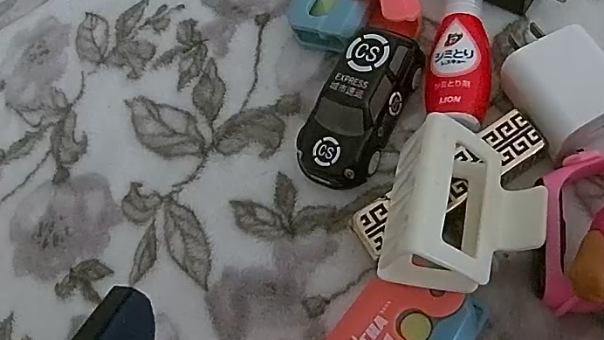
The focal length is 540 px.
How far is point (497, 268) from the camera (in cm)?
18.9
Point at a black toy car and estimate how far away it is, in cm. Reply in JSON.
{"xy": [342, 139], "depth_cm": 20.4}
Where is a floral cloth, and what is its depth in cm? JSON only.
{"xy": [65, 95], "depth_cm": 26.2}
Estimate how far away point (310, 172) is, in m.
0.21
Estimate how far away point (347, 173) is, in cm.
20.3
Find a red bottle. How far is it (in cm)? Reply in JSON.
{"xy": [458, 68], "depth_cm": 20.8}
